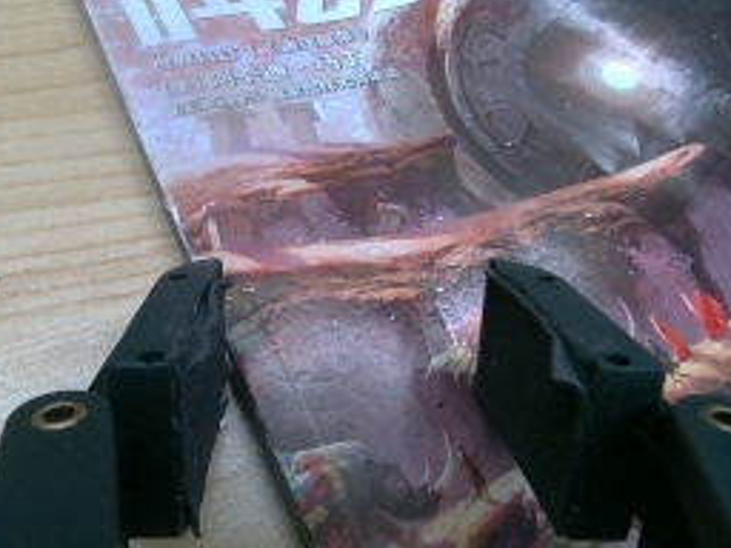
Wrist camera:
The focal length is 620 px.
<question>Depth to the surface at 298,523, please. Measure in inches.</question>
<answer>Somewhere near 3.8 inches.</answer>
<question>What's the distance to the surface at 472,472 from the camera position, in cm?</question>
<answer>Close to 8.9 centimetres.</answer>
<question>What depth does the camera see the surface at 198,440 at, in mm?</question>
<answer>That's 76 millimetres.</answer>
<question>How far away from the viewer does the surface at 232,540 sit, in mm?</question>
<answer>About 92 millimetres from the camera.</answer>
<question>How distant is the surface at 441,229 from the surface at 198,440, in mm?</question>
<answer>Somewhere around 73 millimetres.</answer>
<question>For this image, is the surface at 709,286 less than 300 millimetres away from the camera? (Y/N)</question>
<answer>Y</answer>
